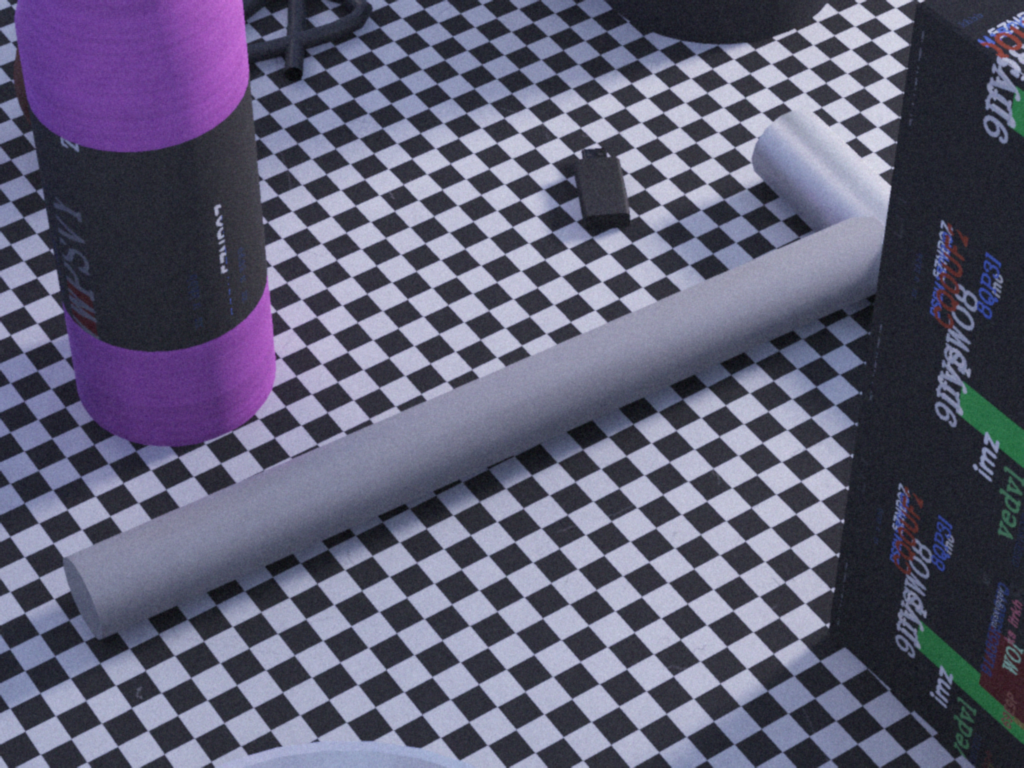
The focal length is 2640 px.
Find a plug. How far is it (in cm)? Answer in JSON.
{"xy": [601, 190], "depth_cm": 84.4}
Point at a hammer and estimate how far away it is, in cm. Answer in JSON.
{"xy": [512, 396], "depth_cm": 75.7}
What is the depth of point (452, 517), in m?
0.76
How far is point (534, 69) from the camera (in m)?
0.90
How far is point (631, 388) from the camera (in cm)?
77.3
